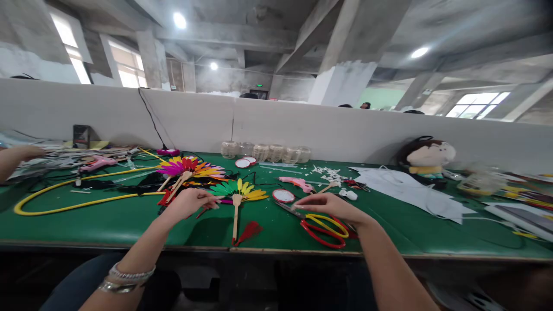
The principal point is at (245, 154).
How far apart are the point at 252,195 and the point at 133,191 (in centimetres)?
37.8

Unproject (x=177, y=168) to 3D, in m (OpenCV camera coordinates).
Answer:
(-0.257, 0.069, 0.517)

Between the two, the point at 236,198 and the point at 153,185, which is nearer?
the point at 236,198

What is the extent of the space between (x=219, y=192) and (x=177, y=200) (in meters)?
0.18

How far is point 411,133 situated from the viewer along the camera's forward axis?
2.491 feet

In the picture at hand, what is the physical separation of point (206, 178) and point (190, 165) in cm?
10.7

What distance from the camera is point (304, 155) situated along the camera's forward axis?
74.3cm

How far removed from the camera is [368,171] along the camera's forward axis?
28.51 inches

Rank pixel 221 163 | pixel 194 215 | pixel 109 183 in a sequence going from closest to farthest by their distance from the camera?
1. pixel 194 215
2. pixel 109 183
3. pixel 221 163

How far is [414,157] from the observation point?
74.0 centimetres

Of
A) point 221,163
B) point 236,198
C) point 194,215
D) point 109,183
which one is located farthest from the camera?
point 221,163

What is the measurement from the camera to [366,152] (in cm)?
83.8

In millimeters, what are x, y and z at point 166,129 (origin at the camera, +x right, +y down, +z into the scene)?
(-422, -181, 730)

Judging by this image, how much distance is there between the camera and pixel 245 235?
0.31 metres

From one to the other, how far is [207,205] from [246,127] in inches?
20.96

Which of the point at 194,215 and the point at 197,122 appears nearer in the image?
the point at 194,215

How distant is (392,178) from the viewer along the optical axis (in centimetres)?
67.8

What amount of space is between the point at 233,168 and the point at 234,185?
0.15 meters

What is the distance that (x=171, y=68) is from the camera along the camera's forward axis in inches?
220.00

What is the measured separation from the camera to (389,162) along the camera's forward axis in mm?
896

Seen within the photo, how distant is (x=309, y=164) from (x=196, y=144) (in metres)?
0.67

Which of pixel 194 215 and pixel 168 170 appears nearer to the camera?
pixel 194 215

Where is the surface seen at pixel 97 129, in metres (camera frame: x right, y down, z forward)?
(-0.875, -0.206, 0.805)
